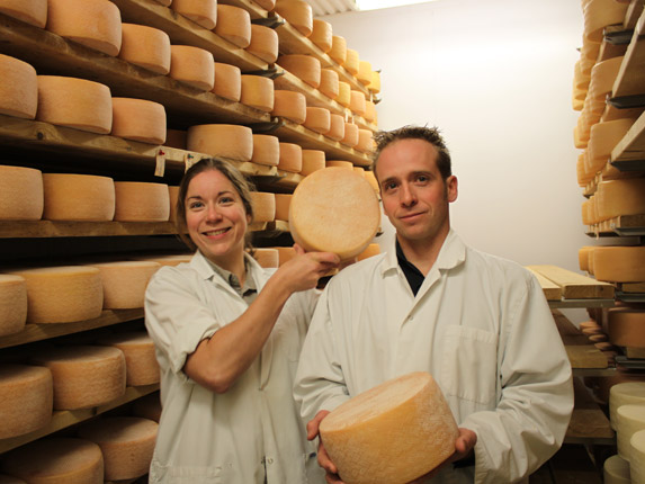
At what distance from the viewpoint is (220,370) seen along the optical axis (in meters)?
1.27

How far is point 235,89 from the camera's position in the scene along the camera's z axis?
274 cm

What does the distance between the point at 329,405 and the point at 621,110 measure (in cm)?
277

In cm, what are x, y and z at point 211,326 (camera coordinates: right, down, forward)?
(-28, 21, 131)

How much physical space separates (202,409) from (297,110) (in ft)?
7.73

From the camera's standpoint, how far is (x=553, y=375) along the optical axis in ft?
3.79

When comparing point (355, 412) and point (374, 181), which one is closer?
point (355, 412)

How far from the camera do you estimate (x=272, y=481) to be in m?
1.36

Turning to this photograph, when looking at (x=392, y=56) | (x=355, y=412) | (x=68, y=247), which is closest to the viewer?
(x=355, y=412)

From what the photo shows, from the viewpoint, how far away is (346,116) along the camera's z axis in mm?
4468

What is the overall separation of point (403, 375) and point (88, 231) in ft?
4.47

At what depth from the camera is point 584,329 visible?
163 inches

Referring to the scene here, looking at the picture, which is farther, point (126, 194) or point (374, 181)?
point (374, 181)

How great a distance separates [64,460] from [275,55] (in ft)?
7.79

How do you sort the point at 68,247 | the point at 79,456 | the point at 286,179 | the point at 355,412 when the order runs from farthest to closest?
1. the point at 286,179
2. the point at 68,247
3. the point at 79,456
4. the point at 355,412

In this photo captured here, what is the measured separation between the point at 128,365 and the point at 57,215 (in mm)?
639

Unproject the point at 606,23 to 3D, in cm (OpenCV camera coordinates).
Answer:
(158, -122, 290)

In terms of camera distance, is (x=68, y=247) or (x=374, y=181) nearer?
(x=68, y=247)

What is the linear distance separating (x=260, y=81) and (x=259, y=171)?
0.50 m

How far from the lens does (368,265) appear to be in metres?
1.40

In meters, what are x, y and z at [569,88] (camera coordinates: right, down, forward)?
(2.32, -1.44, 4.90)

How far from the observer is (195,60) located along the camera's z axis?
2376 mm

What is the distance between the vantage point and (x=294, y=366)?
147cm
